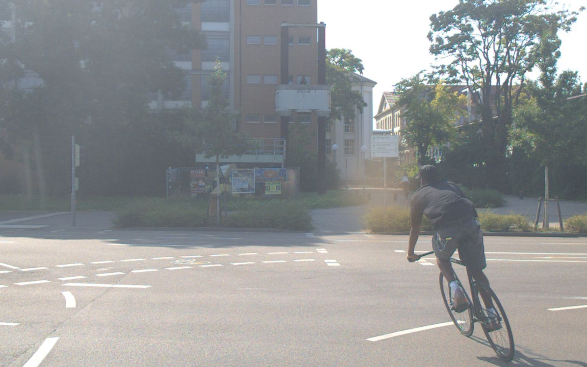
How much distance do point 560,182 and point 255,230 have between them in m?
23.6

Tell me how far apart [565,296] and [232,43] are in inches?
2210

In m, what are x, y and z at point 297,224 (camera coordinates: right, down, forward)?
(0.14, 1.46, 24.16)

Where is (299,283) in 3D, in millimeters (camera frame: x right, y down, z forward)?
(100, 1518, 10443)

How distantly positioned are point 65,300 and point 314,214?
67.6 feet

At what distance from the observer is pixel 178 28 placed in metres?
42.7

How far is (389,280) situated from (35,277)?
6000mm

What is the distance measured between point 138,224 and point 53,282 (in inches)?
568

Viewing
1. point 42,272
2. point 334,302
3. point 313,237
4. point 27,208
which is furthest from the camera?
point 27,208

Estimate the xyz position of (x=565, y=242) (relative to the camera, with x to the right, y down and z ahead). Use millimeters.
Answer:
(8018, 1645, 19076)

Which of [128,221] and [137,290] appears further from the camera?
[128,221]

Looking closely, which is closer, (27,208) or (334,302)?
(334,302)

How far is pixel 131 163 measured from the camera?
4194cm

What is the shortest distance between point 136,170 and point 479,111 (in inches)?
1110

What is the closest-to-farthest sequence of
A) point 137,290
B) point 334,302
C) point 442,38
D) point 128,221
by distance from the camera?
point 334,302
point 137,290
point 128,221
point 442,38

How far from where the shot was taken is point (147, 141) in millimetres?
36697

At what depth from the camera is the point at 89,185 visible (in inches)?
1847

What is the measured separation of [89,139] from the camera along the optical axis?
116ft

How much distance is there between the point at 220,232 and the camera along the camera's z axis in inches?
904

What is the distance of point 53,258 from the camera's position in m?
14.4

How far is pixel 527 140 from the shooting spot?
22.8 metres

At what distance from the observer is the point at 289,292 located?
9460 millimetres

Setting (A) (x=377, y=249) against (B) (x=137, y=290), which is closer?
(B) (x=137, y=290)
